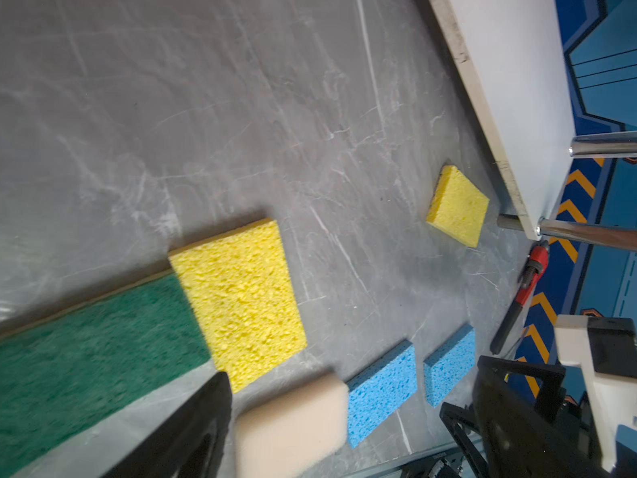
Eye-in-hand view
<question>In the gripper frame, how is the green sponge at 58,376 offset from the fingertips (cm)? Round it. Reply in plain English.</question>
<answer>In the gripper's frame, the offset from the fingertips to the green sponge at 58,376 is 17 centimeters to the left, 5 centimeters down and 4 centimeters forward.</answer>
